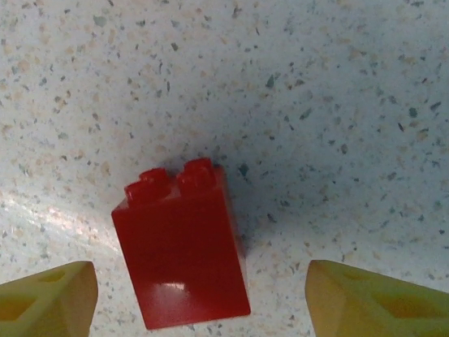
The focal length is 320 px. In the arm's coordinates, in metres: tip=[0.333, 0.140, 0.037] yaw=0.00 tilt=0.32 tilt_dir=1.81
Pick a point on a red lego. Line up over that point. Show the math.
Red lego: at (175, 225)
Spot straight below the gripper: (200, 277)
Gap right in the image: about -0.006 m
Gap up in the image: about 0.017 m
Image right, in the arm's axes = (cos(yaw), sin(yaw)) = (cos(0.00), sin(0.00)) = (1.000, 0.000)
Image up, in the arm's axes = (-sin(yaw), cos(yaw)) = (0.000, 1.000)
Move = gap right * image right + gap up * image up = -0.006 * (1.000, 0.000) + 0.017 * (0.000, 1.000) = (-0.006, 0.017) m
Target = tip + move = (0.333, 0.140) + (-0.006, 0.017) = (0.327, 0.157) m
Distance to move = sqrt((-0.006)^2 + 0.017^2) = 0.018 m
Lined up already (within 0.02 m)? 0.018 < 0.02, so yes
